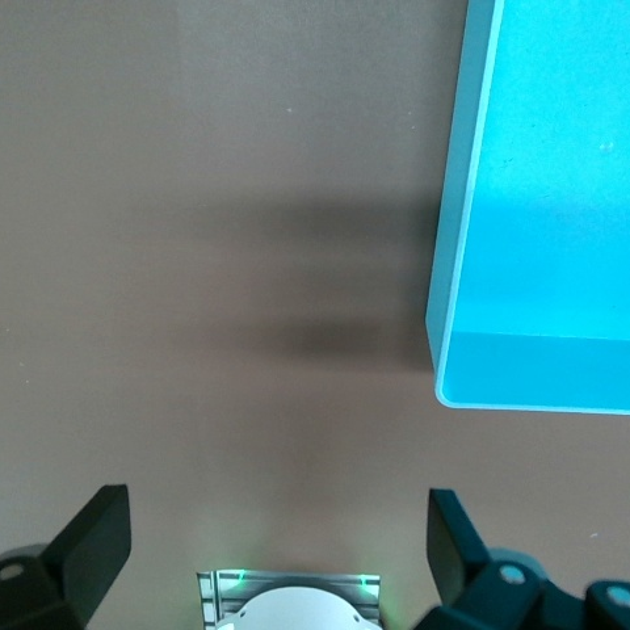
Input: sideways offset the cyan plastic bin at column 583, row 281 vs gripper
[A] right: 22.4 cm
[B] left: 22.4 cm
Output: A
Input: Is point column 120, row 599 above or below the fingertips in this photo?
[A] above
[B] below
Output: B
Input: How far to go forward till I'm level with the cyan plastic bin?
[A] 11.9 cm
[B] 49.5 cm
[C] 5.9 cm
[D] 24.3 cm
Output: D
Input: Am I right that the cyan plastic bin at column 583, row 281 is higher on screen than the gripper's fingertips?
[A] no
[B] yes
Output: B
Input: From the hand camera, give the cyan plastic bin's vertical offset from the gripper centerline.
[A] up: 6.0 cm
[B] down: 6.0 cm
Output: A
